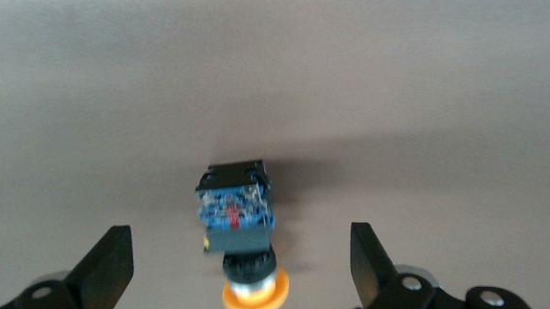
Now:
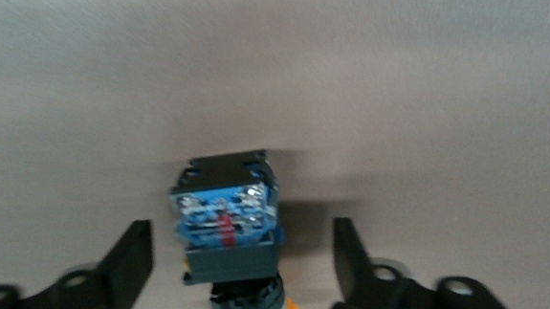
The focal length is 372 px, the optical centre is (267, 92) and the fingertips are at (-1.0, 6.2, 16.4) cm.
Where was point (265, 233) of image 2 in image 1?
[260, 219]
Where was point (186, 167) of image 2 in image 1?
[205, 172]
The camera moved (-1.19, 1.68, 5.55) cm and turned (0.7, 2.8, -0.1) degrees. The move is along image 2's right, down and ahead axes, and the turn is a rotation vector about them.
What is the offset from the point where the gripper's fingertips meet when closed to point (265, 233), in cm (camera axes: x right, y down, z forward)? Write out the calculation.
Match in image 1: (260, 219)
Lens distortion: small
With the camera's turn undone = (260, 219) rotated by (-0.7, -2.8, 0.1) degrees = (241, 224)
Shift in x = 241 − 265 = -24 px
Pixels from centre = 241 − 267 = -26 px
Depth = (focal length × move right − pixels from centre × move ahead) ÷ shift = (372 × (-1.19) − (-26) × 5.55) ÷ (-24) = (-442.68 − (-144.3)) ÷ (-24) = -298.38 ÷ (-24) = 12.4 cm
Right of the camera = (x − centre x) × depth ÷ focal length = (265 − 267) × 12.4 ÷ 372 = -0.1 cm
Down from the camera = (y − centre y) × depth ÷ focal length = (233 − 92) × 12.4 ÷ 372 = 4.7 cm
Offset = (right, down, depth) − fingertips = (-0.1, 4.7, 12.4) − (-1.0, 6.2, 16.4) = (0.9, -1.5, -4.0) cm
Between the fingers? maybe
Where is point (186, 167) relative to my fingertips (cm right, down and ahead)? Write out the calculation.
Match in image 1: (205, 172)
Lens distortion: small
With the camera's turn undone = (205, 172) rotated by (-0.7, -2.8, 0.1) degrees = (186, 177)
Shift in y = 177 − 167 = 10 px
Pixels from centre = 177 − 92 = 85 px
Depth = (focal length × move down − pixels from centre × move ahead) ÷ shift = (372 × 1.68 − 85 × 5.55) ÷ 10 = (624.96 − 471.75) ÷ 10 = 153.21 ÷ 10 = 15.3 cm
Right of the camera = (x − centre x) × depth ÷ focal length = (186 − 267) × 15.3 ÷ 372 = -3.3 cm
Down from the camera = (y − centre y) × depth ÷ focal length = (167 − 92) × 15.3 ÷ 372 = 3.1 cm
Offset = (right, down, depth) − fingertips = (-3.3, 3.1, 15.3) − (-1.0, 6.2, 16.4) = (-2.3, -3.1, -1.1) cm
Between the fingers? no
